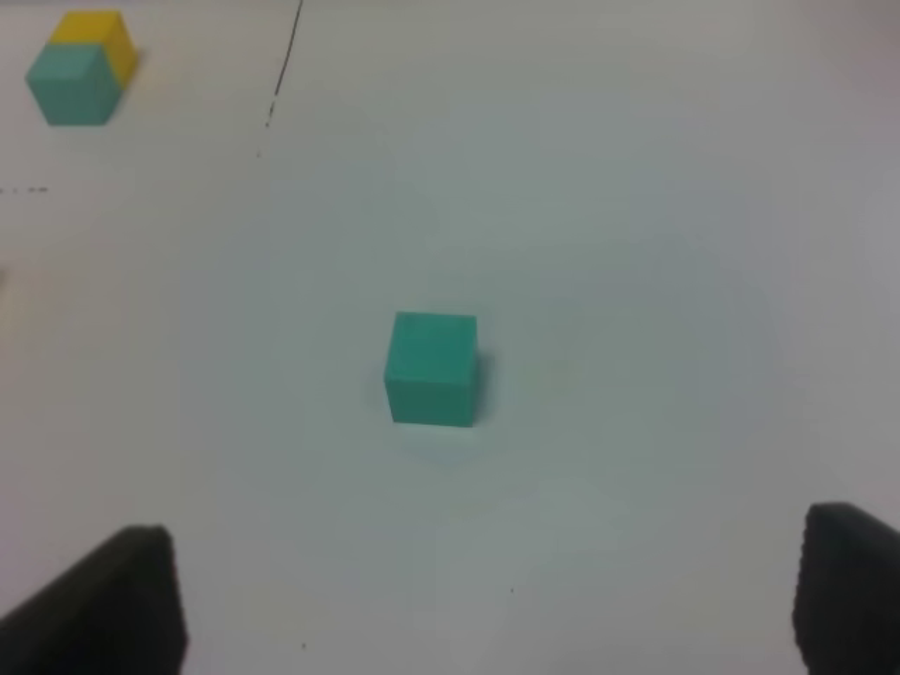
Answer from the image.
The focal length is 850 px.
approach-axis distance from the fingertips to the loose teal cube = 20.5 cm
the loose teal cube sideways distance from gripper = left: 0.4 cm
